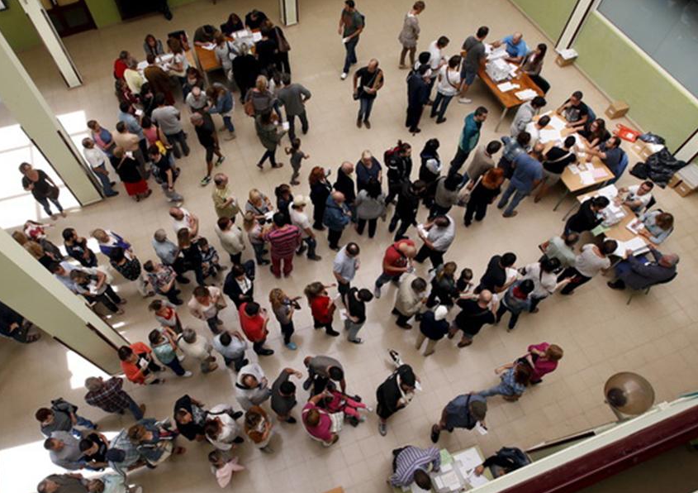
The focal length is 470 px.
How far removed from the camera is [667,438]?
2468 millimetres

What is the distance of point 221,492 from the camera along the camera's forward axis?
18.3 ft

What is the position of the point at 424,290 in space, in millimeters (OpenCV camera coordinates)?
(913, 536, 5727)

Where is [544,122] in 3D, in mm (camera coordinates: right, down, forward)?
(3209, -2038, 7737)

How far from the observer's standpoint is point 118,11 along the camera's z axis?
10.3 m

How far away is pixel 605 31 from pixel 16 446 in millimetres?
11747

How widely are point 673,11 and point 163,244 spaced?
938 centimetres

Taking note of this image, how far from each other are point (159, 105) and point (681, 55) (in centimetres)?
892

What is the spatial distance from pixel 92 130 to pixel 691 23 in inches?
394

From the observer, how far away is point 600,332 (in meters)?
6.90

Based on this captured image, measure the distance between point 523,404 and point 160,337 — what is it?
469cm

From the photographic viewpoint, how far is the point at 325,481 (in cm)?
566

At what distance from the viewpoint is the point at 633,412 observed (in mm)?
3674

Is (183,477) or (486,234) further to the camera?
(486,234)

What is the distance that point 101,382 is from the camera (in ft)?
17.6

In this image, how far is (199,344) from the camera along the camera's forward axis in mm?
5608

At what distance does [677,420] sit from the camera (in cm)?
254

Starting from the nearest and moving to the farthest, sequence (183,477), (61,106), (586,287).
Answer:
(183,477) < (586,287) < (61,106)

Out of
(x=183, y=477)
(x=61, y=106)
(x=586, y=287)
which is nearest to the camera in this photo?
(x=183, y=477)

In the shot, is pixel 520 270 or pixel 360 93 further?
pixel 360 93

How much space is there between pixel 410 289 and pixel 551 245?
7.18ft

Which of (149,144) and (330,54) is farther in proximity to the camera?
(330,54)

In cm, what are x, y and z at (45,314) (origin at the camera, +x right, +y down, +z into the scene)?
(-308, 69, 479)
